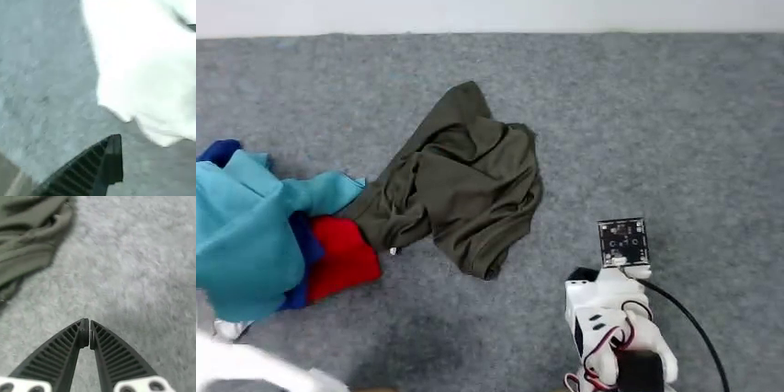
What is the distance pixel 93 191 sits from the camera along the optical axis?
0.101 m

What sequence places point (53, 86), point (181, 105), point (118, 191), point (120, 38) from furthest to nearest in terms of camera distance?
point (53, 86)
point (118, 191)
point (120, 38)
point (181, 105)

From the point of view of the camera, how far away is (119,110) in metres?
0.273

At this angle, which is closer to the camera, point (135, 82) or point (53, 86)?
point (135, 82)

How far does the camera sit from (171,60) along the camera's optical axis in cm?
17.6

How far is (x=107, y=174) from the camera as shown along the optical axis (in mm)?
119

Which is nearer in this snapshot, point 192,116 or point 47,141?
point 192,116

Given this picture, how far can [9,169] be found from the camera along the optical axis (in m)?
1.278

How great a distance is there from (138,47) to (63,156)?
0.159m

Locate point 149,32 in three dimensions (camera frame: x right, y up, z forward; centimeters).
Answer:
(3.0, 3.9, 18.0)

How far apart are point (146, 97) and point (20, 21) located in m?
0.186

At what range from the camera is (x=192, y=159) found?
258mm

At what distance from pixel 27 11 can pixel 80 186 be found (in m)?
0.264

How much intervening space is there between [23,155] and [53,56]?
0.106m

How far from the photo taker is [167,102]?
0.643 ft

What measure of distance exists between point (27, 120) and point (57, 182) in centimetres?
23.3

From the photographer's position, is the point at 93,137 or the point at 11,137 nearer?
the point at 93,137

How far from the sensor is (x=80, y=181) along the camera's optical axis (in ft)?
0.338

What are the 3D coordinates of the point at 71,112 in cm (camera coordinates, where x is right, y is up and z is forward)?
(-2.6, -1.4, 30.7)

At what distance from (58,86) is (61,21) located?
6.5 cm

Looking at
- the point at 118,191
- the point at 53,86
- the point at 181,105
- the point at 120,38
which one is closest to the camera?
the point at 181,105

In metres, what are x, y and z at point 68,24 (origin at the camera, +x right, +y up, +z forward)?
(-0.029, 0.073, 0.309)

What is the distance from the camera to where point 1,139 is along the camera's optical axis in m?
0.340
